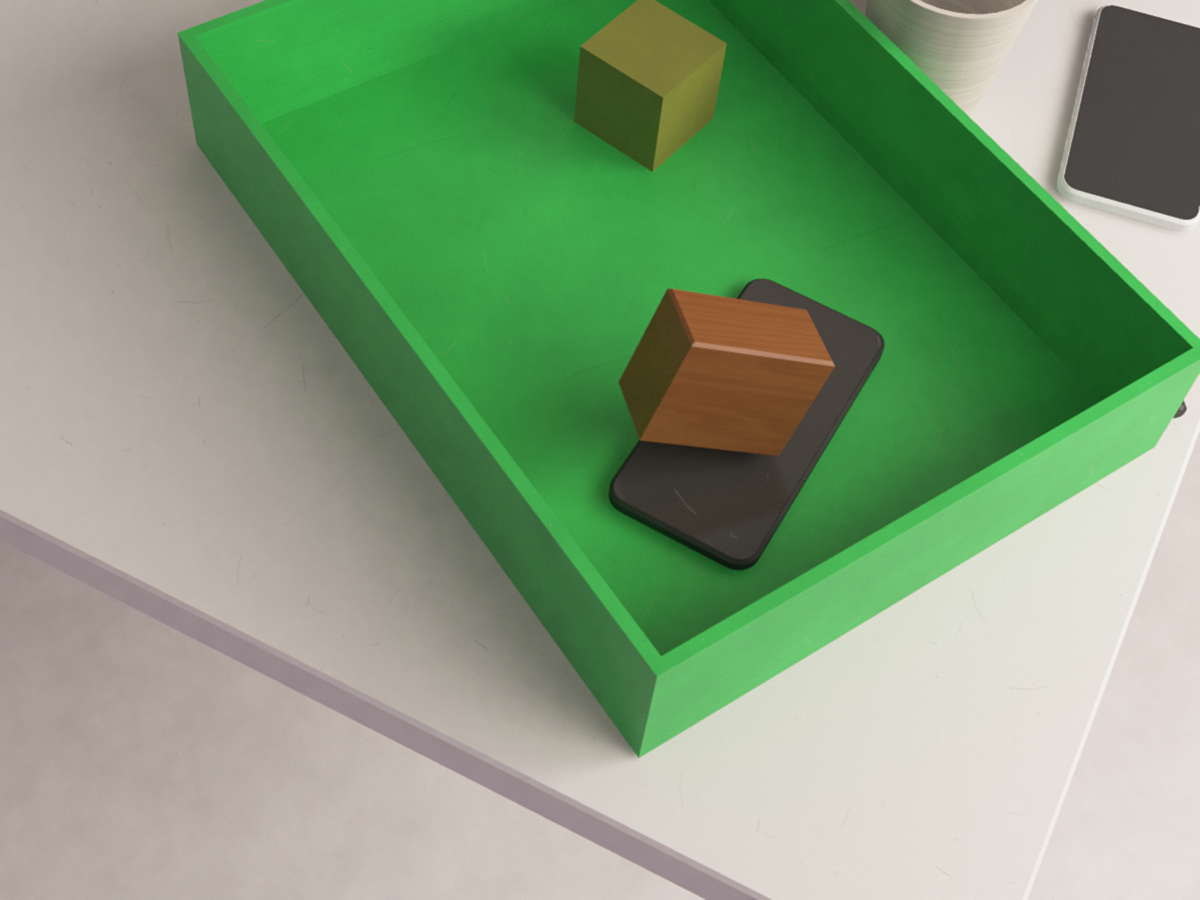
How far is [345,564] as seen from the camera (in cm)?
74.7

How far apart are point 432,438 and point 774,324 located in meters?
0.158

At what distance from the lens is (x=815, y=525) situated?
0.773 metres

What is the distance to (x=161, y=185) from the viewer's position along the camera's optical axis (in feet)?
2.825

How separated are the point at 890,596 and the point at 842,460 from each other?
0.257ft

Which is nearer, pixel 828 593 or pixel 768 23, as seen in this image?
pixel 828 593

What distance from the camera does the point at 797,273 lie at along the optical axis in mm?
856

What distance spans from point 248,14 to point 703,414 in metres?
0.302

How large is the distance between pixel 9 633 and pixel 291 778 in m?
0.280

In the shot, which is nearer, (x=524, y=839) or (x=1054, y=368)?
(x=1054, y=368)

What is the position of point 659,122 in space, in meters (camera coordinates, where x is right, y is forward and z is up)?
(0.030, 0.858, 0.164)

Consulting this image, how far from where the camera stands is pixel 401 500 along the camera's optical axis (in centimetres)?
76.7

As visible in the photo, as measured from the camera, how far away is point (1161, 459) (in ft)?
2.663

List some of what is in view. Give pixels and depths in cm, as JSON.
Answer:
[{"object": "phone", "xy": [1137, 121], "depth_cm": 92.7}, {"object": "cube", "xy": [648, 82], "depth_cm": 84.9}]

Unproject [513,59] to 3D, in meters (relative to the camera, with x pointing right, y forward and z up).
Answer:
(-0.047, 0.926, 0.211)

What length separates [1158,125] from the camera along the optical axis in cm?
92.7

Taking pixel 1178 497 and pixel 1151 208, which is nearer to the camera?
pixel 1151 208

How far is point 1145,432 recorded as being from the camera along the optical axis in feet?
2.581
